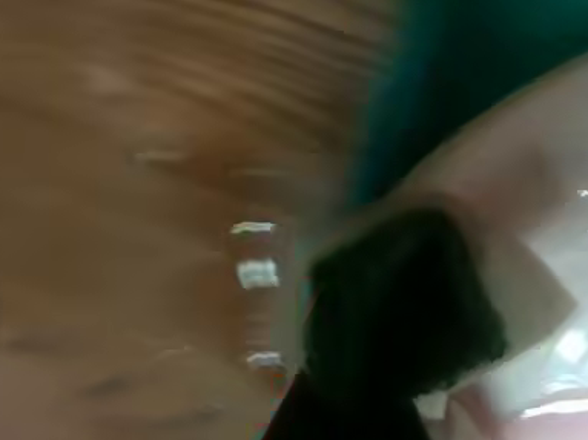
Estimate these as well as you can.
1. Is pixel x=92, y=244 nearer the camera than pixel x=88, y=46, or is it the reverse?
Pixel x=88, y=46.
2. Is pixel x=128, y=65 nearer the camera than pixel x=439, y=131, or is it the reverse?
Pixel x=439, y=131.
3. How far into the scene is pixel x=229, y=111, counting from the camera? Use metres. Roughly is fine.
0.11 metres.
4. Find the depth of pixel x=218, y=132. Use metres. Roughly is fine.
0.12 metres.
5. i need the depth for pixel x=579, y=353
Use metres. Roughly is fine.
0.10 metres.
6. Find the real distance, not the image one, between pixel x=439, y=131 and pixel x=128, y=65. Use metres. Roughly is fine.
0.07 metres.
